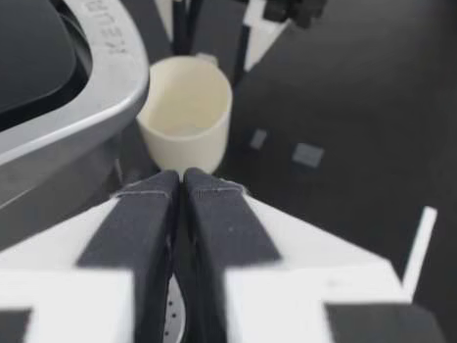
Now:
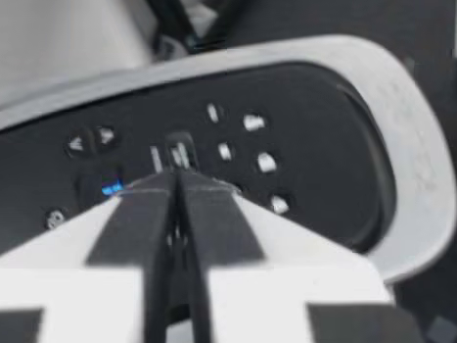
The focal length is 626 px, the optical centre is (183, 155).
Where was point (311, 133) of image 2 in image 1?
[9, 17]
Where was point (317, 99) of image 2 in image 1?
out of view
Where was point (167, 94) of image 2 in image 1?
out of view
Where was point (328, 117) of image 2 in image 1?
[24, 5]
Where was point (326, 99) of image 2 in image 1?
out of view
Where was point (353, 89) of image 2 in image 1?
out of view
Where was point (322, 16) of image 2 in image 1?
hidden
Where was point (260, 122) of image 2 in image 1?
out of view
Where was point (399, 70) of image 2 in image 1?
out of view
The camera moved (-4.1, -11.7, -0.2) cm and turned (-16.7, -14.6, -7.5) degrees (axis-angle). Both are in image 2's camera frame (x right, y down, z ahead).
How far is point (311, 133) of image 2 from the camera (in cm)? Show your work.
Same point in image 1: (9, 17)
Lens distortion: small
Corrected for the turn = (9, 17) rotated by (16.7, 14.6, 7.5) degrees = (196, -199)
Parallax in y = -199 - 133 = -332 px
Pixels from centre = -199 - 155 = -354 px
Depth = (focal length · move down - pixels from centre · move ahead) / parallax = (626 · (-11.7) - (-354) · (-0.2)) / (-332) = (-7324.2 - 70.8) / (-332) = -7395 / (-332) = 22.3 cm
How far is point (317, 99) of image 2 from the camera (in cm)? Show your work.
Same point in image 1: out of view, so can't triangulate
Depth ≈ 22.6 cm
